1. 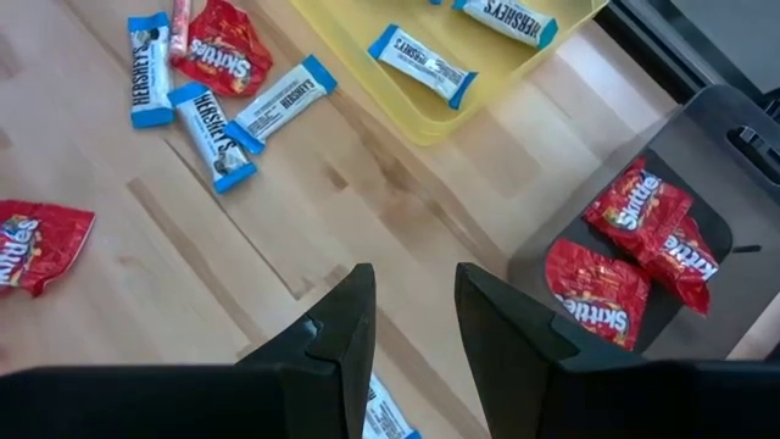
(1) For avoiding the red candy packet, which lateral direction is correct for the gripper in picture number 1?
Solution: right
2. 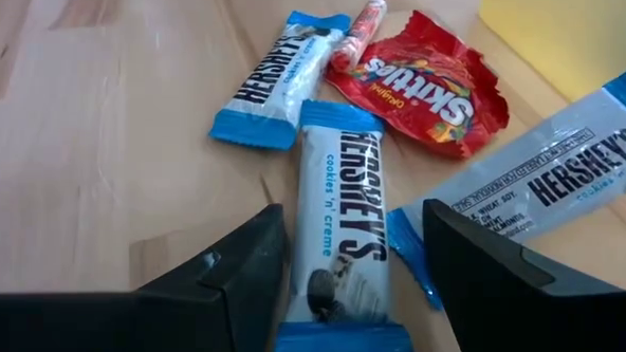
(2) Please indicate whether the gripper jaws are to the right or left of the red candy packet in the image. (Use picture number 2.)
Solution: left
